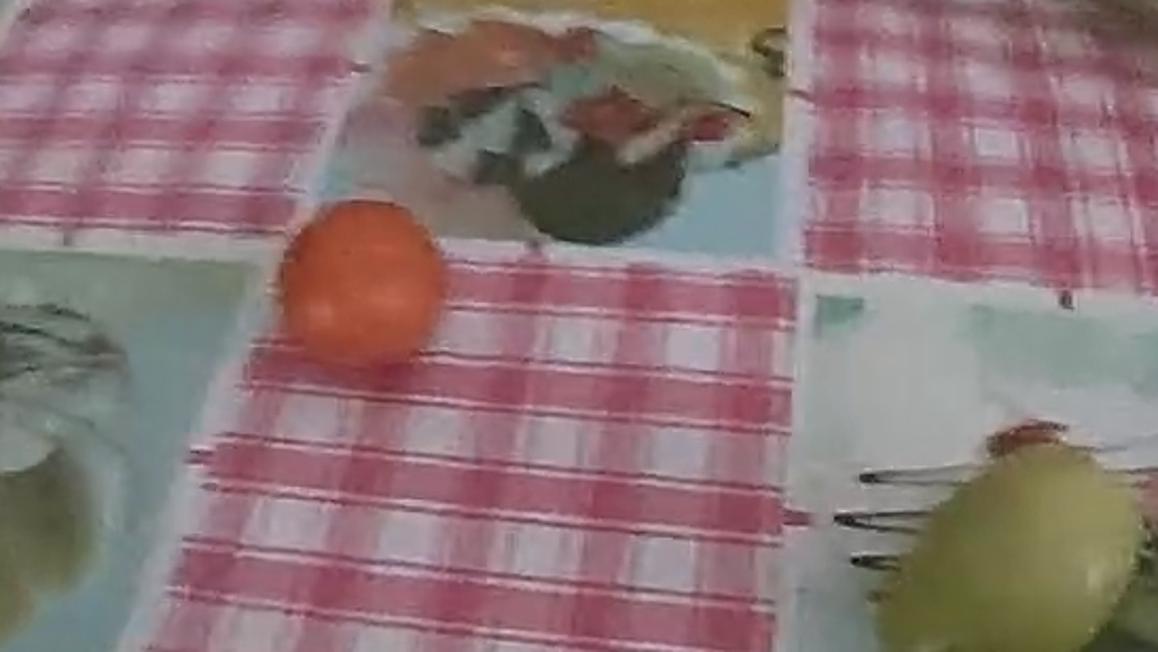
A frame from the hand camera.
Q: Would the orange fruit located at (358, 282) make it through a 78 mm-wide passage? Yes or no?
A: Yes
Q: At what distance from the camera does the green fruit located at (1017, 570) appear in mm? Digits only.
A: 217
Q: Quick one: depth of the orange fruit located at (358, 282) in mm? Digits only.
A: 269
